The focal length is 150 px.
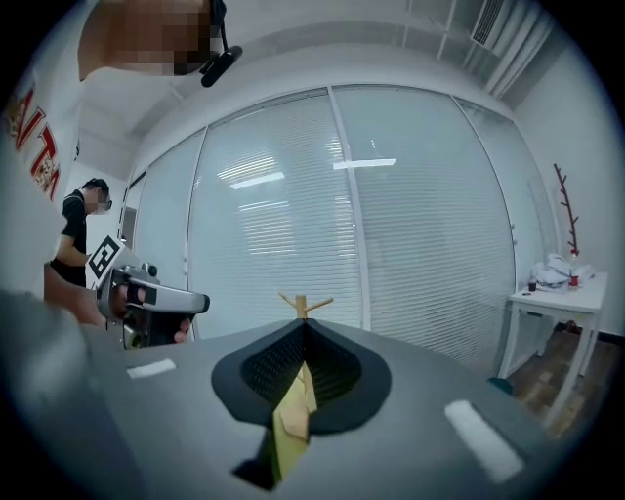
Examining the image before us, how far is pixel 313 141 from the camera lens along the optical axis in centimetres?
76.0

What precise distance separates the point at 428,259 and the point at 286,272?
2.301 feet

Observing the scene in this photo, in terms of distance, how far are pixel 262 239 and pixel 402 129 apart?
106.4 centimetres

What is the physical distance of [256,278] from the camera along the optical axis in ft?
2.452

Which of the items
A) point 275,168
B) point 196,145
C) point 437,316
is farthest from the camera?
point 196,145

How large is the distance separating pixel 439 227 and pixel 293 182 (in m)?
0.799

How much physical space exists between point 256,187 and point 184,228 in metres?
0.627

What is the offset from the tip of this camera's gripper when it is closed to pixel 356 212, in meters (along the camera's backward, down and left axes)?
(-0.554, -0.211, -0.221)

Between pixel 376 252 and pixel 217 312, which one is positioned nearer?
pixel 376 252

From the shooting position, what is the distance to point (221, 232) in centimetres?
80.5

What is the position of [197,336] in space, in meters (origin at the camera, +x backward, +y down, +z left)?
(-0.791, 0.638, 0.799)

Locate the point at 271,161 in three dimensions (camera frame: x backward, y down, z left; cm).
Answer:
(-79.2, -50.5, 23.2)

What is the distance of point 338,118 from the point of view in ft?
2.397

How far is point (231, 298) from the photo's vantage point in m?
0.762

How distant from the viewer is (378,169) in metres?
0.679

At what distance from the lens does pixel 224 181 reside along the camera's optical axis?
838 mm

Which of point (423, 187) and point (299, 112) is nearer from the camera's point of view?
point (423, 187)

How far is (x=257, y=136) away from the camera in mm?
835

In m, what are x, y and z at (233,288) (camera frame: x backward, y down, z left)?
(-0.764, 0.240, 0.437)

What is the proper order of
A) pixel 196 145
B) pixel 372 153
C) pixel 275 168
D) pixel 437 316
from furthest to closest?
1. pixel 196 145
2. pixel 275 168
3. pixel 372 153
4. pixel 437 316

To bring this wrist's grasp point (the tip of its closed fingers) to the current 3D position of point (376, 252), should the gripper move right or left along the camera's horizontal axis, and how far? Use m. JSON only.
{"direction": "right", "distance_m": 0.311}

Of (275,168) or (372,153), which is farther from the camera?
(275,168)

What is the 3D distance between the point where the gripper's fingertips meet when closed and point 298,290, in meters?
0.628

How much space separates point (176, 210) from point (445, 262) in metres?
1.783

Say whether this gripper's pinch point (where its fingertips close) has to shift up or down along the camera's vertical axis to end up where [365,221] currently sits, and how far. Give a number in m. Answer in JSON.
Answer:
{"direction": "up", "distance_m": 0.172}

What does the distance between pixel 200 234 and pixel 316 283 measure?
805 millimetres

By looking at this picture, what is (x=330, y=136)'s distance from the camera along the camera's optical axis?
744mm
